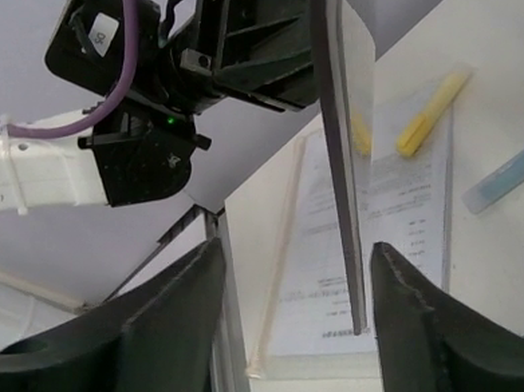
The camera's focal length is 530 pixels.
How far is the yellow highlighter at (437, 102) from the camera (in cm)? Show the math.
Actual span ≈ 11.5 cm
Edges: (401, 153), (459, 72)
Apparent span = √((459 - 401)² + (153 - 72)²) = 100 px
Depth = focal length · actual span / apparent span = 530 · 11.5 / 100 = 61.0 cm
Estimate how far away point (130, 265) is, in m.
0.888
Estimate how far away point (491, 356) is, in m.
0.072
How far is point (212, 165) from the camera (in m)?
0.799
